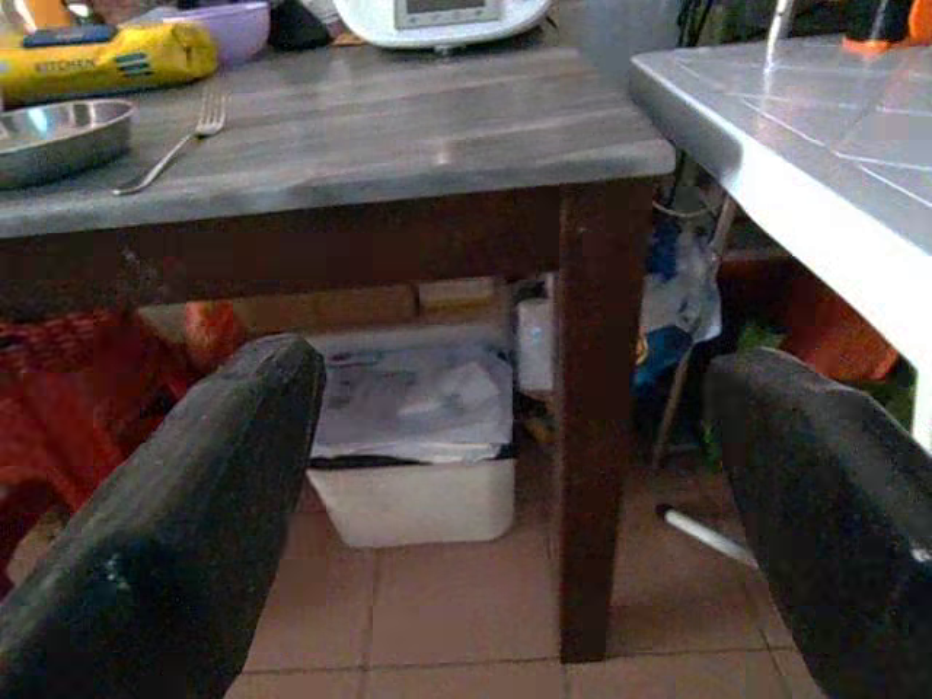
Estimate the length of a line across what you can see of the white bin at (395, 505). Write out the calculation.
Real span ≈ 29.8 cm
Edge pixels: (327, 509), (513, 499)
Apparent span = √((513 - 327)² + (509 - 499)²) = 186 px
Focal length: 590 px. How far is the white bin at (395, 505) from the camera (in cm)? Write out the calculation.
Depth = focal length × real span / apparent span = 590 × 29.8 / 186 = 94.5 cm
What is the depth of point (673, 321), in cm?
76.4
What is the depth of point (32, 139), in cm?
49.9
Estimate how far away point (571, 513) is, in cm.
62.2
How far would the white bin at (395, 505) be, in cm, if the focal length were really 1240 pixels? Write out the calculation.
Depth = focal length × real span / apparent span = 1240 × 29.8 / 186 = 198.7 cm
